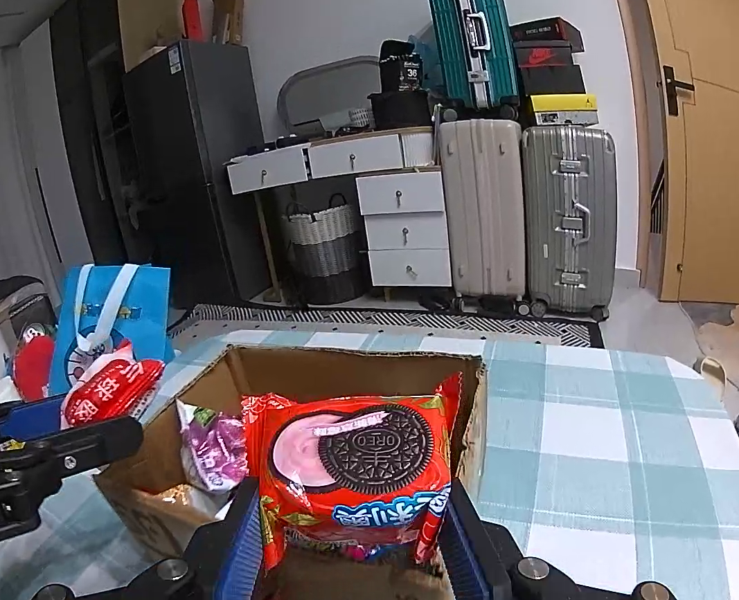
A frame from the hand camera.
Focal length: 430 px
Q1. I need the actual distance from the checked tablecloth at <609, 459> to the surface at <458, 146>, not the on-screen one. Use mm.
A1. roughly 1510 mm

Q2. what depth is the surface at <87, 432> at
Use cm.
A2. Approximately 17.2 cm.

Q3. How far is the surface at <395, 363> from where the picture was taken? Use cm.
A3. Around 29.5 cm.

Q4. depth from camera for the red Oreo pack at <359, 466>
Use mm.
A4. The red Oreo pack at <359, 466> sits about 105 mm away.

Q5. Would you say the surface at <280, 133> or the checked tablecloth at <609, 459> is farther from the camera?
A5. The surface at <280, 133> is deeper.

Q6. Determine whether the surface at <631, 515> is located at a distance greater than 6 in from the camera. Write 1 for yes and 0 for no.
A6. 1

